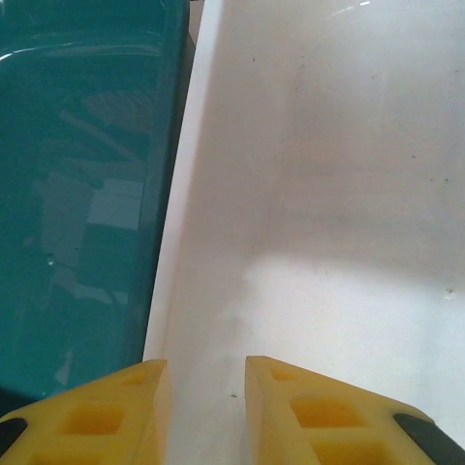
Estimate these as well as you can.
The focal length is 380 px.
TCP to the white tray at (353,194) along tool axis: 2.6 inches
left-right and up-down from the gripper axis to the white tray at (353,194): 2.2 inches to the right, then 0.9 inches up
